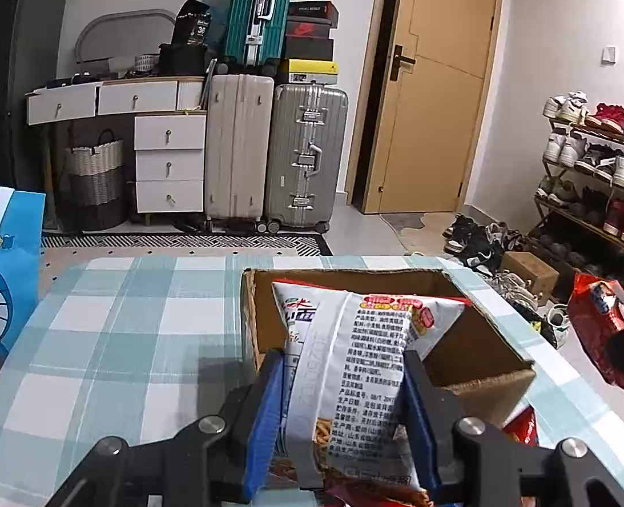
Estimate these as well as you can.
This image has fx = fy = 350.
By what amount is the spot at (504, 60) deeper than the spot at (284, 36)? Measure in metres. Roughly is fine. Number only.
0.5

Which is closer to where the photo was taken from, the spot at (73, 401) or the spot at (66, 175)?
spot at (73, 401)

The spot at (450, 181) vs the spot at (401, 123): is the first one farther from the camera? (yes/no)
Yes

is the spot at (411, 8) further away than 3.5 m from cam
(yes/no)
No

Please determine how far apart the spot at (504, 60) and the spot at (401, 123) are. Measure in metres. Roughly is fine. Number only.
1.1

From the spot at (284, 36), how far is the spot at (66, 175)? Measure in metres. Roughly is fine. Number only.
1.4

